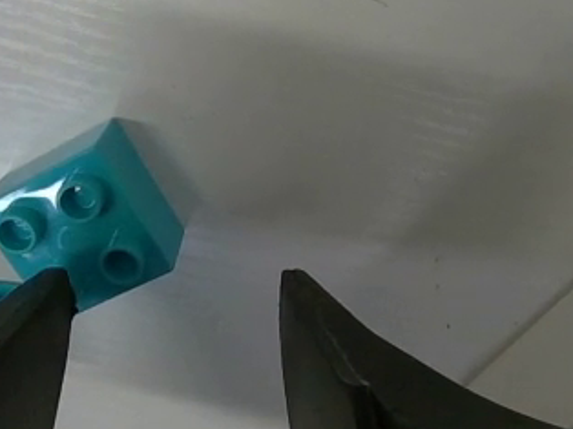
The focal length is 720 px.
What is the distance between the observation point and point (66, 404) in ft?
0.617

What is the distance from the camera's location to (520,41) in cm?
14.8

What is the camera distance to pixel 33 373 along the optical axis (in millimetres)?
113

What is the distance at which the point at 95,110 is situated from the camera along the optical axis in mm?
153

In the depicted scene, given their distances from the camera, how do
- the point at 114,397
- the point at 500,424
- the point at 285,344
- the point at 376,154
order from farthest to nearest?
the point at 114,397, the point at 376,154, the point at 285,344, the point at 500,424

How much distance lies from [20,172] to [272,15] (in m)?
0.065

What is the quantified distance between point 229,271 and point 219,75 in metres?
0.047

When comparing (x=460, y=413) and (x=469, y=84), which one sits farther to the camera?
(x=469, y=84)

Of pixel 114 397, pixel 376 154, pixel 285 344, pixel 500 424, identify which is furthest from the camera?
pixel 114 397

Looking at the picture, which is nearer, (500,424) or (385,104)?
(500,424)

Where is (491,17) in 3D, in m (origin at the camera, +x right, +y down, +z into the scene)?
(0.040, -0.039, 0.146)

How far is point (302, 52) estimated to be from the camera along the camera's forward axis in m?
0.149

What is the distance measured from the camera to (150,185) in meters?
0.157

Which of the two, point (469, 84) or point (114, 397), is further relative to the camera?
point (114, 397)

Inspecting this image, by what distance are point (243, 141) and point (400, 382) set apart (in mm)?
80

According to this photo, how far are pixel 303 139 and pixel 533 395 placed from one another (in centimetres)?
7.3

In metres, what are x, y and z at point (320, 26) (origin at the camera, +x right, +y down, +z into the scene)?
(0.007, -0.038, 0.146)

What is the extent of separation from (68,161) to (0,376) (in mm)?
57

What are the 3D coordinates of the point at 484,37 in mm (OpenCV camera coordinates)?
(39, -36, 148)

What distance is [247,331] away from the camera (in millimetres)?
178

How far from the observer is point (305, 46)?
14.8 cm

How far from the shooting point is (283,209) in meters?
0.164

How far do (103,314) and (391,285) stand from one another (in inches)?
2.78
